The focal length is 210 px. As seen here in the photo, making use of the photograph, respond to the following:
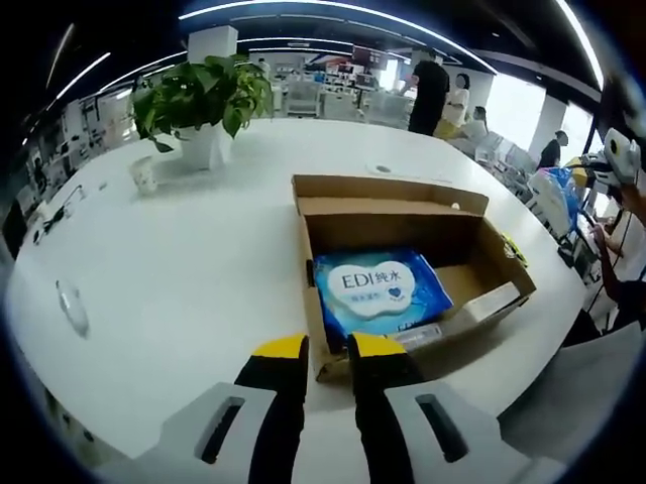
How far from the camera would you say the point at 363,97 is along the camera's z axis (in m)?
2.571

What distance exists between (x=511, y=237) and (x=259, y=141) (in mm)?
821

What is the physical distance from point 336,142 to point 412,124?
167.3cm

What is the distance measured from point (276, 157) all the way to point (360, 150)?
0.281m

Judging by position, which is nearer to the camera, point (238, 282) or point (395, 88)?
point (238, 282)

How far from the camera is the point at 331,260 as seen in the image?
0.863 feet

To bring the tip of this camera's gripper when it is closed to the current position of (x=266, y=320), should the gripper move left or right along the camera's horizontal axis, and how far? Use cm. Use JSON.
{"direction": "left", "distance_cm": 6.9}

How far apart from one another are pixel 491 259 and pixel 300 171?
0.440 meters

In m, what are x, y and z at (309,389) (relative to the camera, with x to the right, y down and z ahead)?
(-0.021, 0.149, 0.173)

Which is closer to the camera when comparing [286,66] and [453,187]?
[453,187]

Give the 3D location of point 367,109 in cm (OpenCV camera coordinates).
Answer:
(54.3, -187.7, 261.4)

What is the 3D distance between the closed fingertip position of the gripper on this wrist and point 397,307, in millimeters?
128

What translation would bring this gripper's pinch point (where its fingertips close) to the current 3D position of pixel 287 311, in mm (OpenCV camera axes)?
(-48, 33, 112)

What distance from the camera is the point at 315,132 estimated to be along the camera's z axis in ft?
2.484

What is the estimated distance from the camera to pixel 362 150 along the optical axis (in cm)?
65.2

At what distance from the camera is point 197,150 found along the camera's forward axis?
41.5 centimetres

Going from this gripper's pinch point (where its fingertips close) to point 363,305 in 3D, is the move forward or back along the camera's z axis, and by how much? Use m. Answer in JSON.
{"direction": "forward", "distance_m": 0.097}

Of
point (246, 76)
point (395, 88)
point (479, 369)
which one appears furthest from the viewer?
point (395, 88)

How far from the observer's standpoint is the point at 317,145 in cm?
63.8

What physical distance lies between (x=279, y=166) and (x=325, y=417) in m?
0.509

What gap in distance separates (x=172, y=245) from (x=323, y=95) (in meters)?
3.018

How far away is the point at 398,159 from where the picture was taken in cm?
64.0

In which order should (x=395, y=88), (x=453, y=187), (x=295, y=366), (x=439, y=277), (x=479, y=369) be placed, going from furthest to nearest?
(x=395, y=88)
(x=453, y=187)
(x=439, y=277)
(x=479, y=369)
(x=295, y=366)

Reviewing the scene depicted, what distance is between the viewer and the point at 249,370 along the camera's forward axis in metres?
0.068

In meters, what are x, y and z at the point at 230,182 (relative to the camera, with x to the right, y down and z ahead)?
(-0.223, -0.130, 0.429)

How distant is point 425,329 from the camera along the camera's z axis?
19.9cm

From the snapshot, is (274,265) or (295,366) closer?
(295,366)
